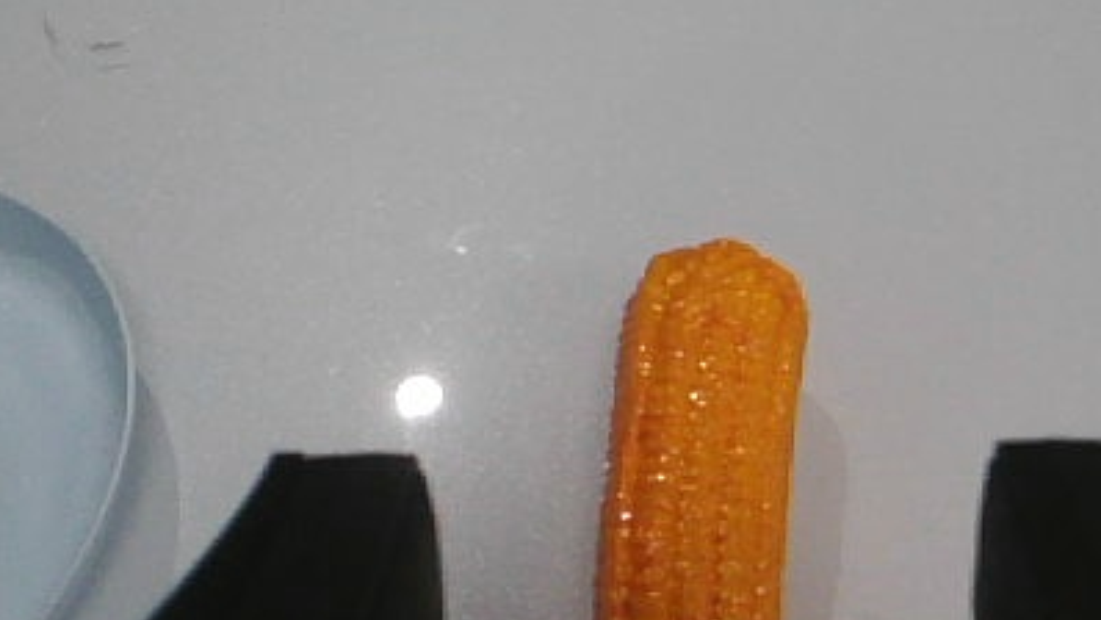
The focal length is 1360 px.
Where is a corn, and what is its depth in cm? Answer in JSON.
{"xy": [692, 543], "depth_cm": 28.7}
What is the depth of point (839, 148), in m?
0.407
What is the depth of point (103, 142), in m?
0.410
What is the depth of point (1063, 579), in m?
0.095
